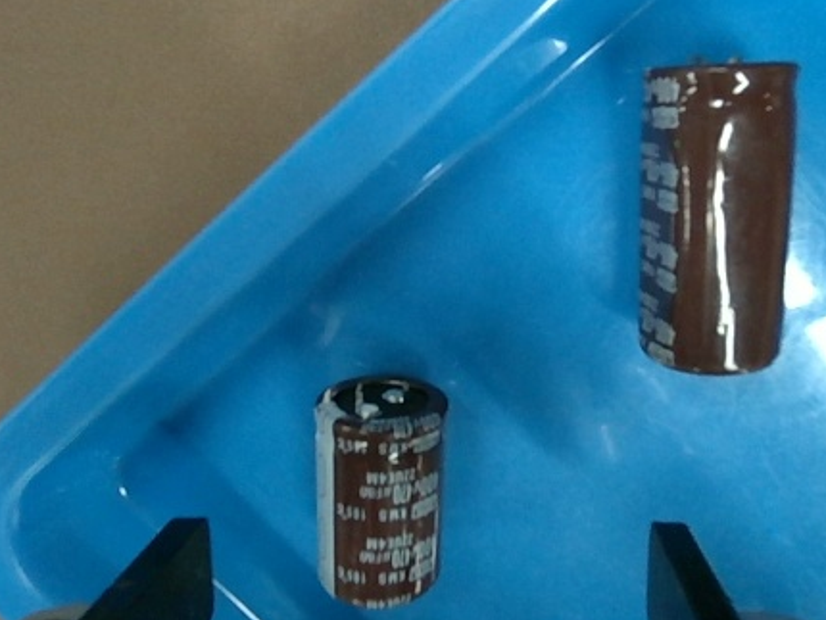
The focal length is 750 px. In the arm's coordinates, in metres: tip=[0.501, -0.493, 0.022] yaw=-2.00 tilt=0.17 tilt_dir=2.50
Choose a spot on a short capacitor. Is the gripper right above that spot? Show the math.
Short capacitor: at (383, 486)
Spot straight below the gripper: (430, 556)
Gap right in the picture ~ -0.009 m
Gap up in the picture ~ 0.019 m
Picture right, in the arm's axes = (cos(yaw), sin(yaw)) = (cos(-2.00), sin(-2.00)) = (-0.416, -0.909)
Picture up, in the arm's axes = (-sin(yaw), cos(yaw)) = (0.909, -0.416)
Move = gap right * picture right + gap up * picture up = -0.009 * (-0.416, -0.909) + 0.019 * (0.909, -0.416) = (0.021, 0.000) m
New position = tip + move = (0.501, -0.493) + (0.021, 0.000) = (0.522, -0.493) m
Length of the move = sqrt(0.021**2 + 0.000**2) = 0.021 m
Lined up (within 0.02 m)? 0.021 >= 0.02, so no
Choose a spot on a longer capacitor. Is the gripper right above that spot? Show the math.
Longer capacitor: at (719, 215)
Spot straight below the gripper: (430, 556)
Gap right in the picture ~ 0.058 m
Gap up in the picture ~ 0.076 m
Picture right, in the arm's axes = (cos(yaw), sin(yaw)) = (cos(-2.00), sin(-2.00)) = (-0.416, -0.909)
Picture up, in the arm's axes = (-sin(yaw), cos(yaw)) = (0.909, -0.416)
Move = gap right * picture right + gap up * picture up = 0.058 * (-0.416, -0.909) + 0.076 * (0.909, -0.416) = (0.045, -0.084) m
New position = tip + move = (0.501, -0.493) + (0.045, -0.084) = (0.546, -0.577) m
Length of the move = sqrt(0.045**2 + (-0.084)**2) = 0.095 m
Lined up (within 0.02 m)? 0.095 >= 0.02, so no
